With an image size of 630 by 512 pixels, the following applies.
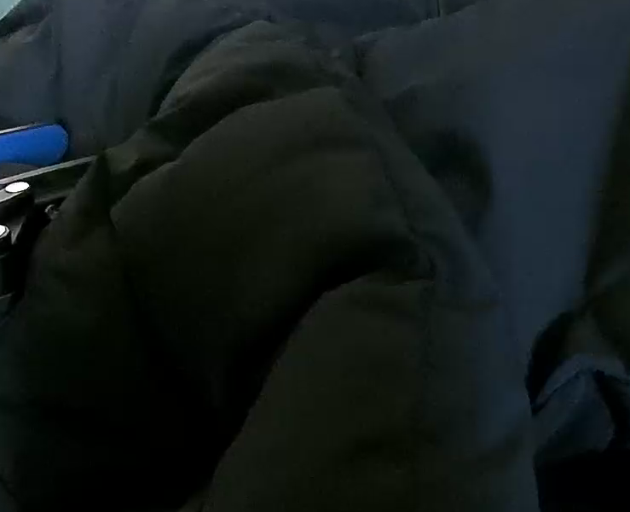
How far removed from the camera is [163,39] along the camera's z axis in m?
0.156

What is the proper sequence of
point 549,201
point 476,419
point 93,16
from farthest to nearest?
point 93,16 → point 549,201 → point 476,419

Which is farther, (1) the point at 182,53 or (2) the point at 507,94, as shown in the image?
(1) the point at 182,53

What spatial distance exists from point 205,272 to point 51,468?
2.41 inches

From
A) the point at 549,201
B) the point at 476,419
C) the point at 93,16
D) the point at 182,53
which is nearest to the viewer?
the point at 476,419

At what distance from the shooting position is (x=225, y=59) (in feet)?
0.405

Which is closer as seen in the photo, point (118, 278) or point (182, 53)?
point (118, 278)

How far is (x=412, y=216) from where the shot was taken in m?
0.085

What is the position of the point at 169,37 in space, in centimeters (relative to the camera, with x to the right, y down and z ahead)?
(-4.9, -6.9, 15.4)

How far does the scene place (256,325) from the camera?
0.089 meters

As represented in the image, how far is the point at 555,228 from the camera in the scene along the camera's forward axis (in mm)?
91

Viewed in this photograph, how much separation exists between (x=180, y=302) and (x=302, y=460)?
41 mm

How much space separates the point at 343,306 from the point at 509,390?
29 millimetres

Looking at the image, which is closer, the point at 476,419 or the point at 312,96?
the point at 476,419

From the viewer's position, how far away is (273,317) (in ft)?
0.287

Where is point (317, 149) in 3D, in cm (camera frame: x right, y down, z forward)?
(0.0, -1.9, 9.4)

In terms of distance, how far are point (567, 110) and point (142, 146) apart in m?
0.093

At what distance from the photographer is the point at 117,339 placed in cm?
10.5

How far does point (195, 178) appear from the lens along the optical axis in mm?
101

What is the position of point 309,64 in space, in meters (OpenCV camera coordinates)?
(-0.003, -0.043, 0.113)

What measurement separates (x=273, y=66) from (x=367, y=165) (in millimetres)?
40

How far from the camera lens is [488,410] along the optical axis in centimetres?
7.2

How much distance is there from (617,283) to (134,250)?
3.71 inches
